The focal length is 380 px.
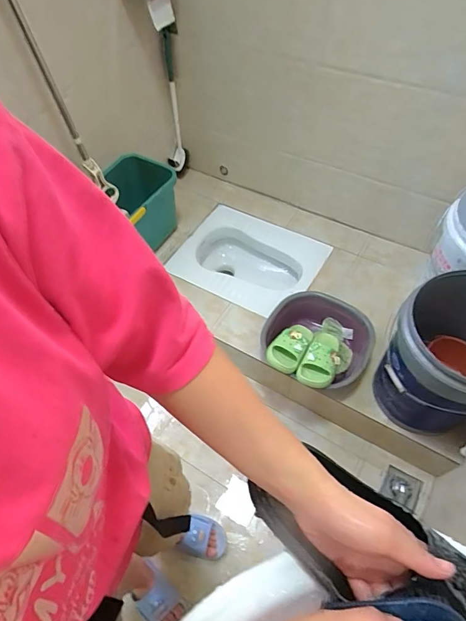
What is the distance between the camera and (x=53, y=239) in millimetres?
202

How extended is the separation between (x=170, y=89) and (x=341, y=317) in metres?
1.032

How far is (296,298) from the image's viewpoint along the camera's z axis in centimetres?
122.9

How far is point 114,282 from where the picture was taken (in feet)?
0.812

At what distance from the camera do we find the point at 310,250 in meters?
1.489

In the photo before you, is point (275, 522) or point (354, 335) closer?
point (275, 522)

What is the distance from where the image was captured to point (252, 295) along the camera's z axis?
54.63 inches

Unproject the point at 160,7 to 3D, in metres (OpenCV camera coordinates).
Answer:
(-0.219, -0.896, 1.193)

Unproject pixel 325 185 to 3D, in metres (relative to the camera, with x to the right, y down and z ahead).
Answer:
(0.345, -0.461, 1.475)

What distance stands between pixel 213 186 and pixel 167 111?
343 millimetres

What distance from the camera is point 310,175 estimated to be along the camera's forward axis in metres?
1.482

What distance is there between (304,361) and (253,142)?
3.070 ft

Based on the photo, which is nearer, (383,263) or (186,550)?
(186,550)

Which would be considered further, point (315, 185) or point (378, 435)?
point (315, 185)

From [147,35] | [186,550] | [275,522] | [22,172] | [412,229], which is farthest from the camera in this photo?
[412,229]

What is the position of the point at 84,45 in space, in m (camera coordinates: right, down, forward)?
(-0.432, -0.765, 1.149)

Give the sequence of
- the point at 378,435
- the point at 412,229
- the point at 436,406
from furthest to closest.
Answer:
the point at 412,229 > the point at 378,435 > the point at 436,406

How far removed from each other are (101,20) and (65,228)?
4.085 ft

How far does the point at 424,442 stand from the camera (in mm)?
1043

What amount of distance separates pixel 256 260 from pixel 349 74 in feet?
2.269

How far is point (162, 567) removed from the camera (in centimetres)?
97.7

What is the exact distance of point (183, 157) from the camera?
1654 mm

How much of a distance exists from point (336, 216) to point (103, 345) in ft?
4.653
